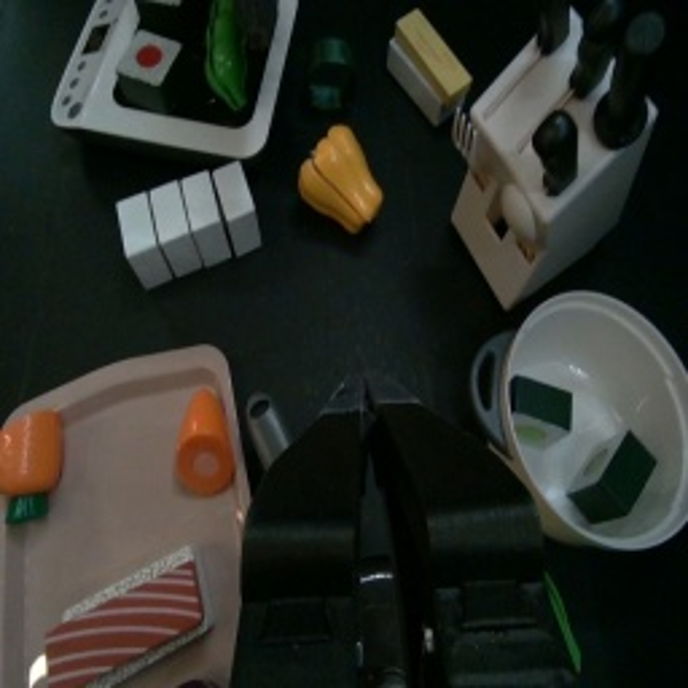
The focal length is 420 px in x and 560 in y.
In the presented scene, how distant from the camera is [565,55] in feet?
0.823

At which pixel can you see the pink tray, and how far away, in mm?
(108, 538), 254 mm

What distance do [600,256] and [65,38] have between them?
0.503 m

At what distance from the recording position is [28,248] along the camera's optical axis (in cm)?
32.0

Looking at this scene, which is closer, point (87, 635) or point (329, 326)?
point (87, 635)

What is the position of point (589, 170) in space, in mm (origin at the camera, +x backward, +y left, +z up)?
(-240, -142, 75)

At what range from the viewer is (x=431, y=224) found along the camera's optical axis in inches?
13.33

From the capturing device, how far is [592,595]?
10.10 inches

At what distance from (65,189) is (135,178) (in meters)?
0.056

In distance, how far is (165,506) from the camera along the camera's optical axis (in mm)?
262

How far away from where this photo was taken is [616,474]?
239 millimetres

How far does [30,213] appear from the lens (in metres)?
0.331

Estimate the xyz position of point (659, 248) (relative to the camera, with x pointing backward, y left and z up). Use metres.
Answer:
(-0.339, -0.257, 0.059)

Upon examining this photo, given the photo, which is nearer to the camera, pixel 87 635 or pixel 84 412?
pixel 87 635

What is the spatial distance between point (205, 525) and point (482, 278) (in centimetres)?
23.6

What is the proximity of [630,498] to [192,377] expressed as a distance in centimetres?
27.2

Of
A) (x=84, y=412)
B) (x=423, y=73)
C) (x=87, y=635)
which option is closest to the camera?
(x=87, y=635)

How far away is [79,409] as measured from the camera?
27.3 centimetres
